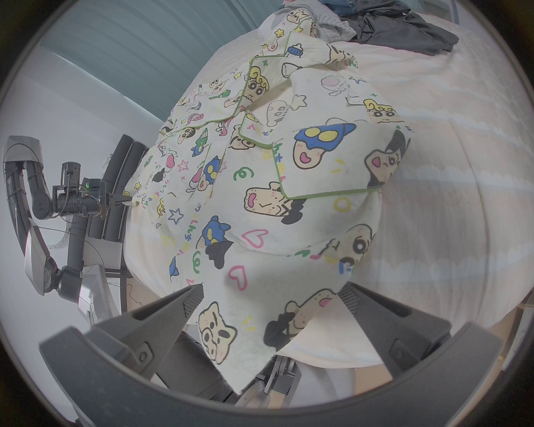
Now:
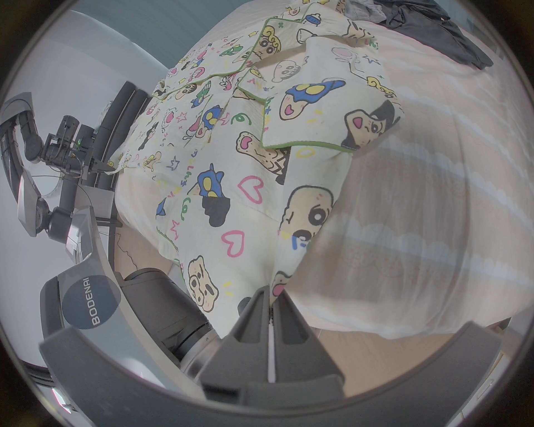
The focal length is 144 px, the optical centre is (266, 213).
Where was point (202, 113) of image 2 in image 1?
[203, 165]
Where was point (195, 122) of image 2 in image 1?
[196, 173]
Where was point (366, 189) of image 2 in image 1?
[392, 228]
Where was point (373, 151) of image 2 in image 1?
[390, 185]
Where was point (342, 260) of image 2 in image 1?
hidden
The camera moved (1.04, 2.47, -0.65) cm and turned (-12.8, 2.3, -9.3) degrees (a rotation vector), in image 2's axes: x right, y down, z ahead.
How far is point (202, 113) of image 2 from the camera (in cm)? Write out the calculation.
In image 1: (203, 165)
Lens distortion: too large to triangulate
Depth ≈ 16.9 cm
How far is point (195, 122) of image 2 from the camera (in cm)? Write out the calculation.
In image 1: (196, 173)
Lens distortion: too large to triangulate
Depth ≈ 17.1 cm
